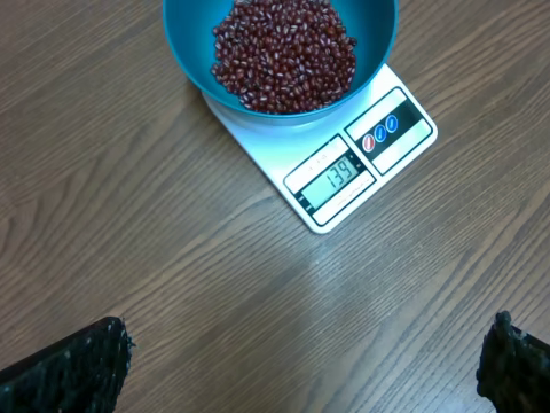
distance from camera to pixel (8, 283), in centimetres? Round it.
35 centimetres
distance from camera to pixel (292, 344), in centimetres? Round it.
33 centimetres
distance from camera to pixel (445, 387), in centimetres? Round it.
32 centimetres
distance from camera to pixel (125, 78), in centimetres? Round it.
38 centimetres
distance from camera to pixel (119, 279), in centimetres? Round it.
35 centimetres
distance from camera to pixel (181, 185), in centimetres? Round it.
36 centimetres
